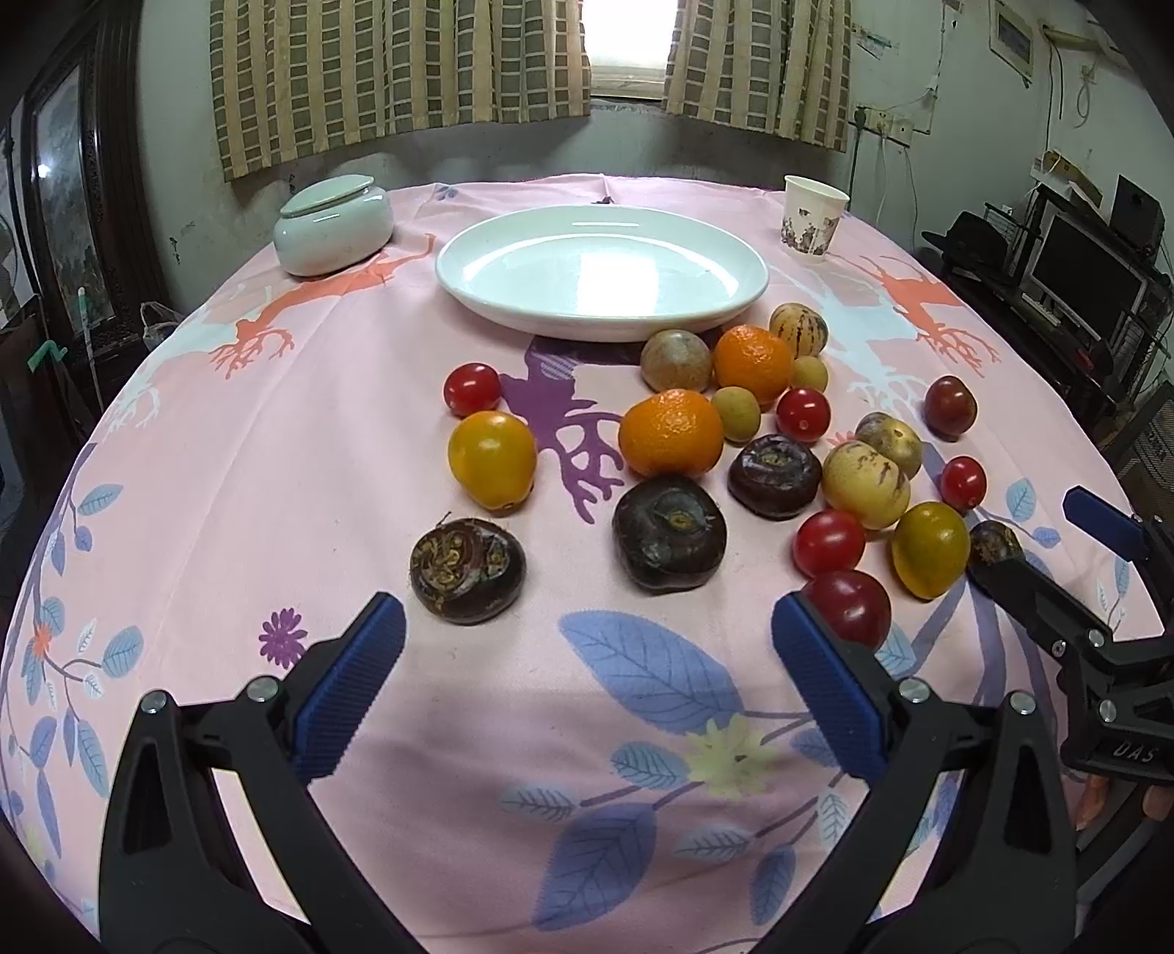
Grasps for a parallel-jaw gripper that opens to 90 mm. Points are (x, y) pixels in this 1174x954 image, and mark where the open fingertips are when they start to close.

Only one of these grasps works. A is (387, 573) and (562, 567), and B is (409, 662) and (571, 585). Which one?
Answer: A

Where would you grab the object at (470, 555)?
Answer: [[393, 608], [549, 546]]

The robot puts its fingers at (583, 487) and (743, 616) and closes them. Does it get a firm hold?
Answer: Yes

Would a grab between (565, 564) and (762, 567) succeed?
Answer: Yes

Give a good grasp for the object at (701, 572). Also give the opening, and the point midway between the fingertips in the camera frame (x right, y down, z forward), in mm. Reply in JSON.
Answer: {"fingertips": [[587, 496], [740, 507]], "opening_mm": 65, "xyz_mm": [33, 15, 184]}

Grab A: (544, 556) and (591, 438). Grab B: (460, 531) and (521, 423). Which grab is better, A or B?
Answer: B

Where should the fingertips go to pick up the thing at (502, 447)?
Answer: [[430, 487], [561, 460]]

